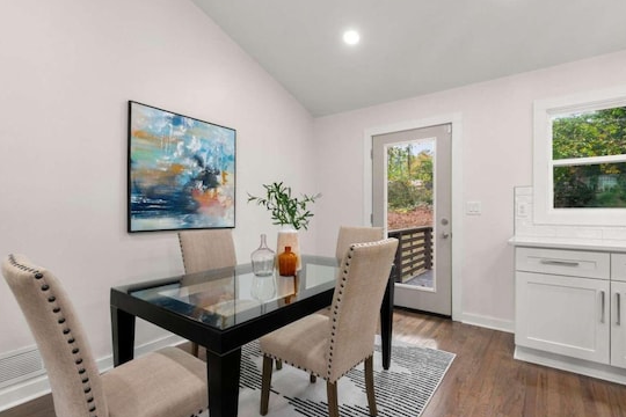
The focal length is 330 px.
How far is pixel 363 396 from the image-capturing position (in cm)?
194

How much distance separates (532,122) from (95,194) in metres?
3.49

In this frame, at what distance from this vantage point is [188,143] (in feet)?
8.88

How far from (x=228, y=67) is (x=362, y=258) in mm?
2528

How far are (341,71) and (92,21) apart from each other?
82.1 inches

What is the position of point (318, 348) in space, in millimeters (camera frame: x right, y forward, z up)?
(27, 1622, -703)

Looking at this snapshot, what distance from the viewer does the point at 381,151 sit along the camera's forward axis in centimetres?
371

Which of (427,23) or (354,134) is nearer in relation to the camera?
(427,23)

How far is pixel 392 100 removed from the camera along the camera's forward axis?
11.8 feet

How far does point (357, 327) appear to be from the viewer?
156cm

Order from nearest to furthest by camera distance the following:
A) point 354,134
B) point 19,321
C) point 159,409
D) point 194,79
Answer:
1. point 159,409
2. point 19,321
3. point 194,79
4. point 354,134

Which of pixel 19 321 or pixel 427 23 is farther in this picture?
pixel 427 23

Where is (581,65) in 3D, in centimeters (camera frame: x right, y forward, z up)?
(217, 267, 115)

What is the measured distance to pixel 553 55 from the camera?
2.67 meters

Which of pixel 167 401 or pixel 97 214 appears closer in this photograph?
pixel 167 401

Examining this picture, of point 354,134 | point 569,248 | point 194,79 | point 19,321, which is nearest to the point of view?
point 19,321

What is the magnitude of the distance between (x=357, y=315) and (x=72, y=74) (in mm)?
2274

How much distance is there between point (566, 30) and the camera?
8.06ft

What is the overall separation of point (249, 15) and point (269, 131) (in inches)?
43.1

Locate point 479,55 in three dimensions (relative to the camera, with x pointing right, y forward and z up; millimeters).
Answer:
(1418, 2817, 1304)

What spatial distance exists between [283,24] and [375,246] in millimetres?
2365

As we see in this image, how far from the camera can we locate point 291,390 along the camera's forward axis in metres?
2.00

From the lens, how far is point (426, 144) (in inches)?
135
